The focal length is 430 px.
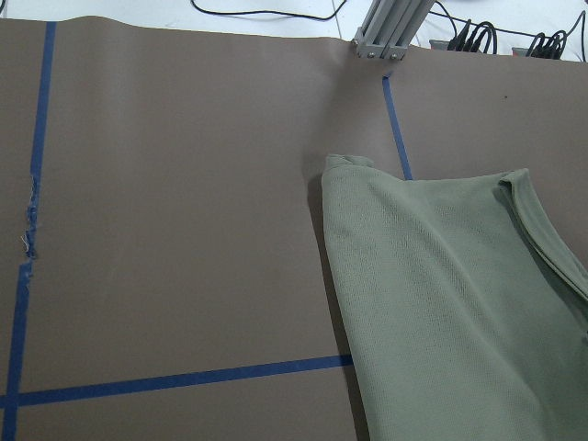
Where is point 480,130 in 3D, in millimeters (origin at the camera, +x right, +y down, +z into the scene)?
(246, -123, 566)

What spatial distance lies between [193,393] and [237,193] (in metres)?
0.20

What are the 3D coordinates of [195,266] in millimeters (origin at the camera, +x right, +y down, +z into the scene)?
(-95, 42, 408)

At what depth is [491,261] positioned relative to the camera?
1.596 feet

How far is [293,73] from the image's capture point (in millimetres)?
531

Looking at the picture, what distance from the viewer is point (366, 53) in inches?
22.07

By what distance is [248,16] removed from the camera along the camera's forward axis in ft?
2.27

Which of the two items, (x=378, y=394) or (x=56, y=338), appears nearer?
(x=56, y=338)

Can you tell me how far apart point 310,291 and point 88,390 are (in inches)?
8.32

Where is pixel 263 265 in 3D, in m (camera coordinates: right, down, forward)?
(-0.031, 0.043, 0.424)

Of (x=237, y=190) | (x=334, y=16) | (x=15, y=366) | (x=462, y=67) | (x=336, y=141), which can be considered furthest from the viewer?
(x=334, y=16)

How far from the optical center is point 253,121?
0.49m

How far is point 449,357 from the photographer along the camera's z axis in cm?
42.3

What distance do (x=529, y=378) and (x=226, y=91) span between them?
0.45 m

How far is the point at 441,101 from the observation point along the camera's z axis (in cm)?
57.1

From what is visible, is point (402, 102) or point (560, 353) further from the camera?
point (402, 102)

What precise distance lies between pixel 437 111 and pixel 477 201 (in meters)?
0.13

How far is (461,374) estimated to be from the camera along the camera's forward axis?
0.42 metres

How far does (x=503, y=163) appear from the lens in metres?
0.55

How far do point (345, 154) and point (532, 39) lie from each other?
576 millimetres

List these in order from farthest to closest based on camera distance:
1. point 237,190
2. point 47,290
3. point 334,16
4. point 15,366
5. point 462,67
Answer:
point 334,16 > point 462,67 > point 237,190 > point 47,290 > point 15,366

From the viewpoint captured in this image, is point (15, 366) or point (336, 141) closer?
point (15, 366)

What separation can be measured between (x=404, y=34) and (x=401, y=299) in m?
0.34
